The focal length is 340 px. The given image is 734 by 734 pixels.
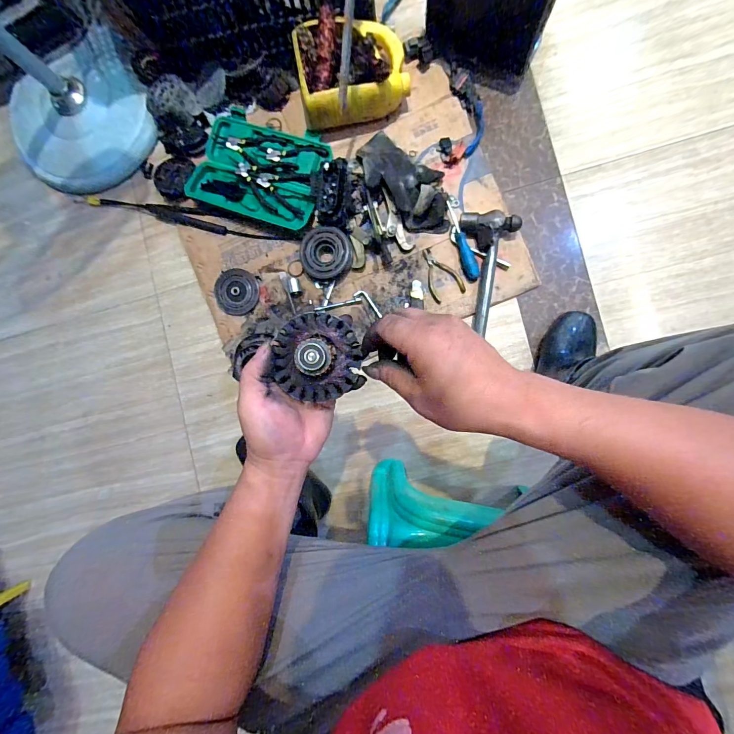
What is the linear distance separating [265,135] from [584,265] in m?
0.765

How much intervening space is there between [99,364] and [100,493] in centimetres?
31.7

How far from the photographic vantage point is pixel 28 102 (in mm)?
881

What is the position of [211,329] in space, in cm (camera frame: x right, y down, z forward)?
(-37.6, -9.1, 83.2)

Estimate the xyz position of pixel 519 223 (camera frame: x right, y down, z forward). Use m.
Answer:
(0.310, -0.291, 0.699)

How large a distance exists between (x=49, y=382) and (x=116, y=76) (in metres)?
0.774

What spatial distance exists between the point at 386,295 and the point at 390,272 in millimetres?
54

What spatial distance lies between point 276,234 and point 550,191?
0.607 m

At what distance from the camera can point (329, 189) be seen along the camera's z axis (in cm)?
70.7

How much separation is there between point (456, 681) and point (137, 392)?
0.843 meters

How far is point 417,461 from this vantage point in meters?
0.767

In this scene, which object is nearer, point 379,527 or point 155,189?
point 379,527

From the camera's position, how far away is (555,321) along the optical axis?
710 millimetres

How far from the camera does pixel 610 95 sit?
725 mm

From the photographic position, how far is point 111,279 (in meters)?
0.864

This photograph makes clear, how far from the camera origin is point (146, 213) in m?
0.853

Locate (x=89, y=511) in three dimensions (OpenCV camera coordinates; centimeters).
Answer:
(-68.5, 35.7, 85.1)

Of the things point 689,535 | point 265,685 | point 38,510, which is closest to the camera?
point 689,535

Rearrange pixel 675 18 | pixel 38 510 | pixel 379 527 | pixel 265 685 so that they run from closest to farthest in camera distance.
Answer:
1. pixel 265 685
2. pixel 379 527
3. pixel 675 18
4. pixel 38 510

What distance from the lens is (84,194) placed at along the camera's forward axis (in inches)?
34.49

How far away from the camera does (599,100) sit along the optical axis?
0.728m

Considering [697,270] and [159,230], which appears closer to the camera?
[697,270]

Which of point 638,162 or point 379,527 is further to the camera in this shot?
point 638,162
